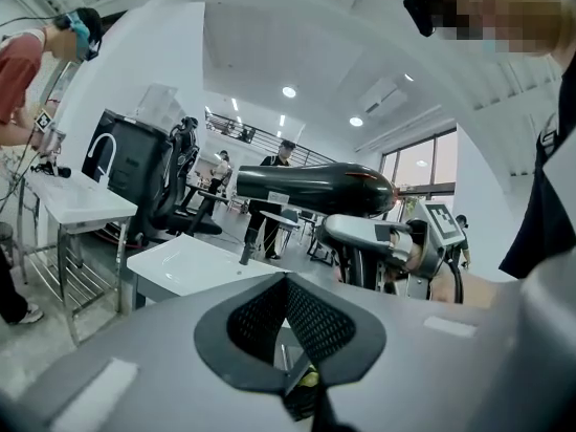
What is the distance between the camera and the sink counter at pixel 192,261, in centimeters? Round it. I'd say 56 cm.
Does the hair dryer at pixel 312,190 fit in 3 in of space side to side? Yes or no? Yes.
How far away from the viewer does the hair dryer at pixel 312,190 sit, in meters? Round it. Looks like 0.19 m.
